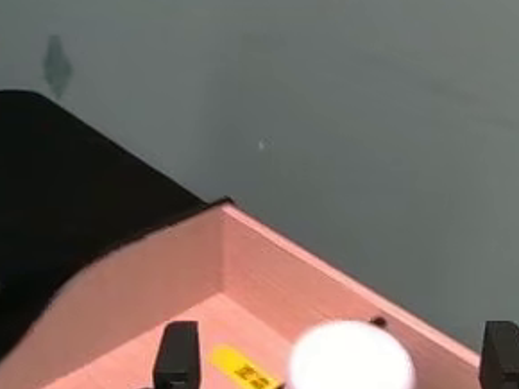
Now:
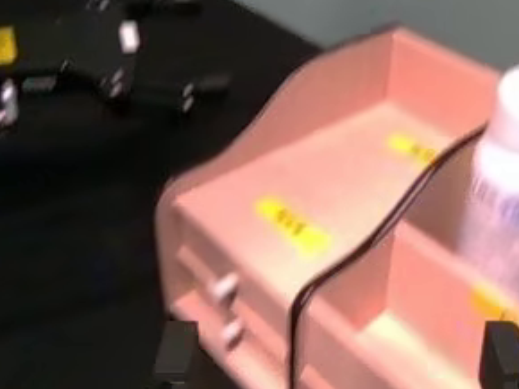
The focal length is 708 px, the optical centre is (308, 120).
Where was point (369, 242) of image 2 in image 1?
out of view
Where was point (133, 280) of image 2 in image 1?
out of view
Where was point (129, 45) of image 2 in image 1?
out of view
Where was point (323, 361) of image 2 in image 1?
out of view
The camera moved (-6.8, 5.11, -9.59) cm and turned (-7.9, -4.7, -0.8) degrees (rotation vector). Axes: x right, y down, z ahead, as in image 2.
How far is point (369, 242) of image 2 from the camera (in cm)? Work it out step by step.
Same point in image 1: out of view, so can't triangulate
Estimated depth ≈ 33.7 cm
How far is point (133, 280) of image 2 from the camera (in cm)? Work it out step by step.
Same point in image 1: out of view, so can't triangulate
Estimated depth ≈ 44.7 cm
